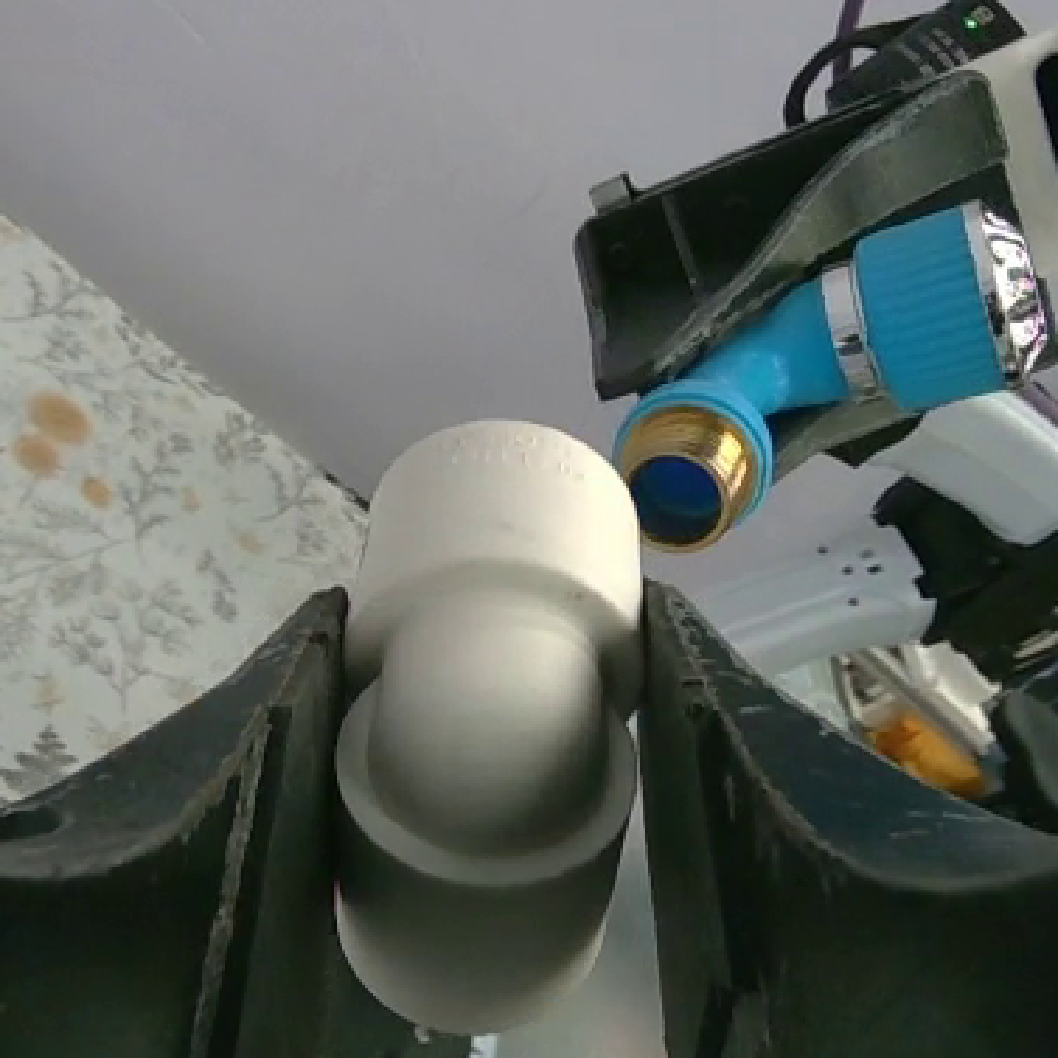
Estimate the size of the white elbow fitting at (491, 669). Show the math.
Physical span ~ 7.3 cm
Edges: (474, 1032), (503, 421)
Span in the image = sqrt((503 - 474)**2 + (1032 - 421)**2) = 612 px
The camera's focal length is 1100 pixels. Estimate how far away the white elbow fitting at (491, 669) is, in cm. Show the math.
Distance = focal length * physical span / span in the image = 1100 * 7.3 / 612 = 13.1 cm
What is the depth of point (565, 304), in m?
0.81
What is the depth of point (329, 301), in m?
0.82
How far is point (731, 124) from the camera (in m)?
0.74
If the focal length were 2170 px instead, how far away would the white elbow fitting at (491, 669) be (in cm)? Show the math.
Distance = focal length * physical span / span in the image = 2170 * 7.3 / 612 = 25.9 cm
